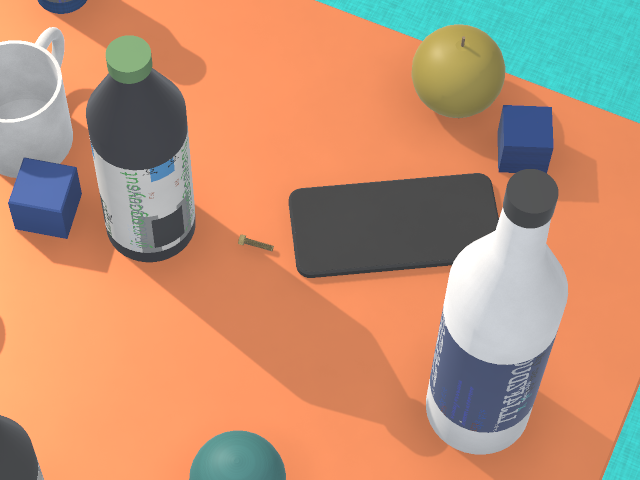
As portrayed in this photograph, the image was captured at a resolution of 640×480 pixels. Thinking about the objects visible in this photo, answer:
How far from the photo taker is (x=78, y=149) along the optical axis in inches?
51.49

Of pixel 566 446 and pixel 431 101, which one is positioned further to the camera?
pixel 431 101

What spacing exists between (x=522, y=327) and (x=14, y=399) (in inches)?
15.60

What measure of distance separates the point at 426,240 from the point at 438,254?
0.049 ft

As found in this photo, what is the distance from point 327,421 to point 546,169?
0.275 m

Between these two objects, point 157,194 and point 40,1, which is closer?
point 157,194

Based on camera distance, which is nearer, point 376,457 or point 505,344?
point 505,344

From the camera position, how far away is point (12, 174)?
4.231 feet

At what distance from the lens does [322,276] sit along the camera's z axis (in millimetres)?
1253

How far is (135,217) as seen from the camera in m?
1.201

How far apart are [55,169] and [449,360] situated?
35.3 centimetres

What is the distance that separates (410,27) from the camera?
2.217 meters

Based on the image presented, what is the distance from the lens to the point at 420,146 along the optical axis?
1316 mm

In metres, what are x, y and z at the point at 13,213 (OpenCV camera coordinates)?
(-0.232, -0.020, 1.247)

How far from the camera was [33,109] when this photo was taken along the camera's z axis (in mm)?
1321

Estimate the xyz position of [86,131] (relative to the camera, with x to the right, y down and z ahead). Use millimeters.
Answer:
(-186, -87, 1316)

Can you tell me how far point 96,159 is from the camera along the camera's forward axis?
116.2 cm
